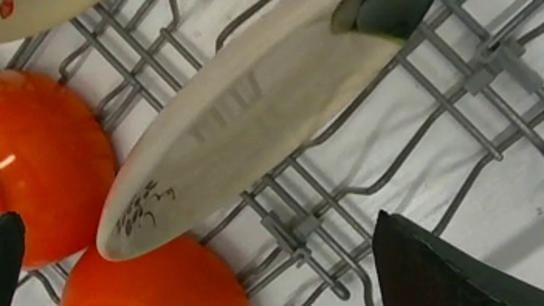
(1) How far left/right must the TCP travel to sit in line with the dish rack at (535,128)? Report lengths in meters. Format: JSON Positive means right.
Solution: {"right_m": 0.140}
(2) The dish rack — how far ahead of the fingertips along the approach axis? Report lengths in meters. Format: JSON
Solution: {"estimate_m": 0.093}
